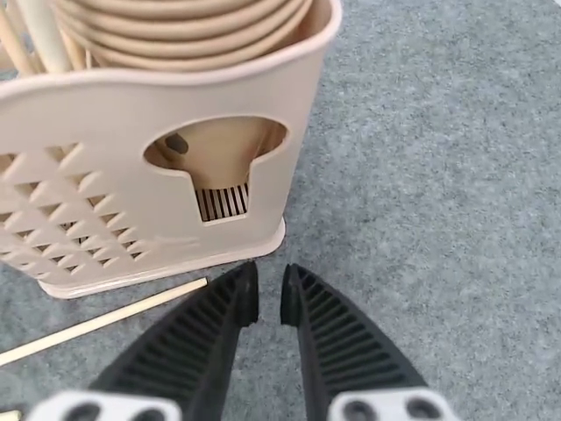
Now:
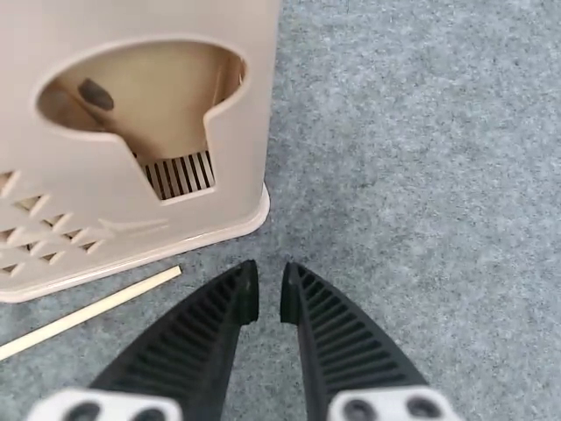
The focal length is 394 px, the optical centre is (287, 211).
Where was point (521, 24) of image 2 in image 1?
[509, 91]
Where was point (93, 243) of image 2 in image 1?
[140, 253]
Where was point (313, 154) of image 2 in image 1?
[324, 191]
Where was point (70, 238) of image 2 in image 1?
[126, 247]
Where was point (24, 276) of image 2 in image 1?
[80, 276]
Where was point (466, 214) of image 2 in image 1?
[453, 251]
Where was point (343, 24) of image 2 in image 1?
[356, 82]
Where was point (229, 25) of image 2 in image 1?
[281, 107]
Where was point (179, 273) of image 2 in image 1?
[205, 284]
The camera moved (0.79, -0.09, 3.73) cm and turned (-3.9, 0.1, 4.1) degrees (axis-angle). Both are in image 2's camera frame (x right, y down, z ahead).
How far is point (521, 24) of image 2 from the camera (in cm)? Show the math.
Match in image 1: (509, 91)
Lens distortion: small
Corrected for the turn = (509, 91) rotated by (3.9, -0.1, -4.1) degrees = (503, 45)
Disparity in y = 45 - 24 = 21 px
Pixels from centre = 45 - 211 = -166 px
Depth = (focal length * move down - pixels from centre * move ahead) / disparity = (394 * (-0.09) - (-166) * 3.73) / 21 = (-35.46 - (-619.18)) / 21 = 583.72 / 21 = 27.8 cm
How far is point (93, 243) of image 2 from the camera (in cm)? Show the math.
Match in image 1: (140, 253)
Lens distortion: small
Corrected for the turn = (140, 253) rotated by (3.9, -0.1, -4.1) degrees = (142, 236)
Disparity in x = 142 - 93 = 49 px
Pixels from centre = 142 - 287 = -145 px
Depth = (focal length * move right - pixels from centre * move ahead) / disparity = (394 * 0.79 - (-145) * 3.73) / 49 = (311.26 - (-540.85)) / 49 = 852.11 / 49 = 17.4 cm
